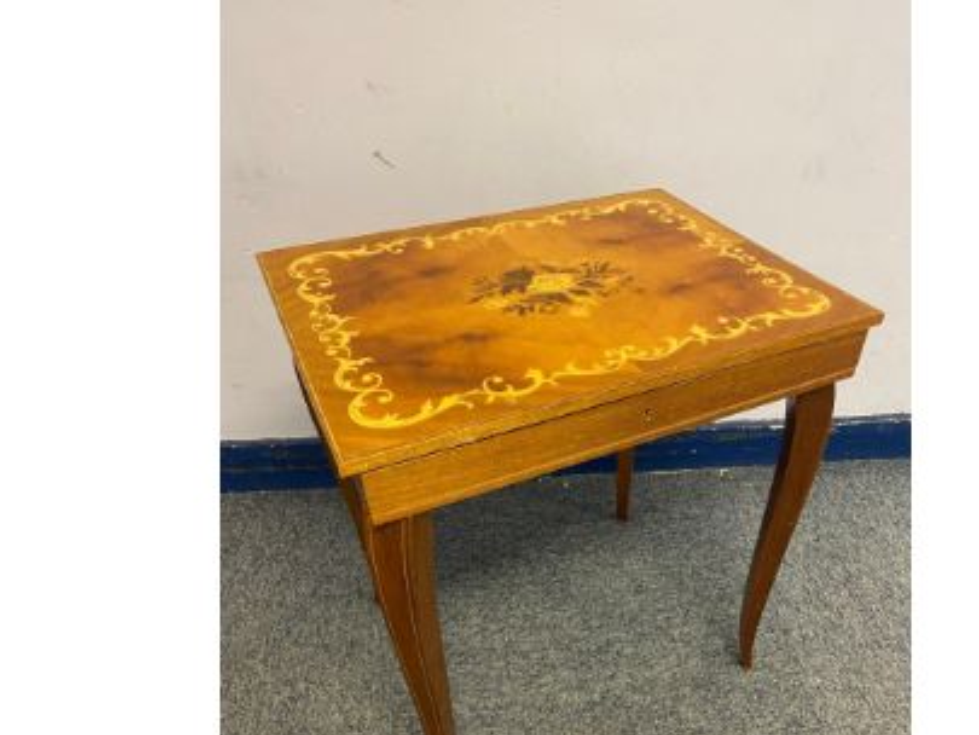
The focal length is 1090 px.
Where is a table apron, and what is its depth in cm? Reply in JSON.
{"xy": [600, 429], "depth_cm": 80.1}
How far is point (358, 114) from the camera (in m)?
1.143
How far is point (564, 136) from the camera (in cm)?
118.6
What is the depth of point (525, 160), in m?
1.197
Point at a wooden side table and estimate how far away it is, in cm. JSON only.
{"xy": [545, 378], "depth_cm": 79.0}
